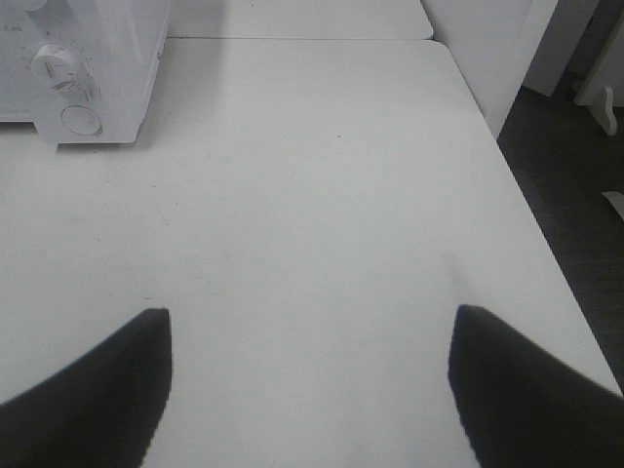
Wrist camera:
the round button at column 83, row 122 grasp width ... 36 mm
depth reading for the round button at column 83, row 122 ... 486 mm
